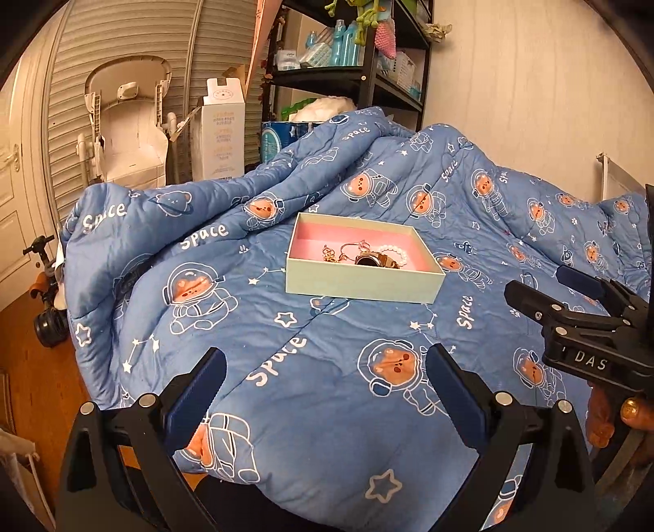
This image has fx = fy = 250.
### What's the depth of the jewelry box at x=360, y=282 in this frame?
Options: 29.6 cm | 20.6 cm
29.6 cm

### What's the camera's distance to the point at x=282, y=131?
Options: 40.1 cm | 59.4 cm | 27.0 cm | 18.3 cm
59.4 cm

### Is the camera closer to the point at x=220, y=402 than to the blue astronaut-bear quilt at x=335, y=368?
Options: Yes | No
Yes

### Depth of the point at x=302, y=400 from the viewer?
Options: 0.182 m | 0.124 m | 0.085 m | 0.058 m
0.182 m

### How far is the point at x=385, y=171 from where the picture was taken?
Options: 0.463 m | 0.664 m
0.463 m

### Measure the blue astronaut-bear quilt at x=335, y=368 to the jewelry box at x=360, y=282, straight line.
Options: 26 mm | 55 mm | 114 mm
114 mm

